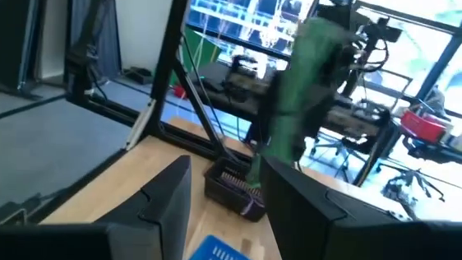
In gripper-forward terms, how far away is the blue basket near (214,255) from the tips?
(1) 0.053 metres (2) 0.221 metres (3) 0.109 metres (4) 0.450 metres
-> 2
How much up-down offset separates the blue basket from the TCP's approach line in the tool frame?
(1) down by 0.291 metres (2) up by 0.291 metres
-> 1
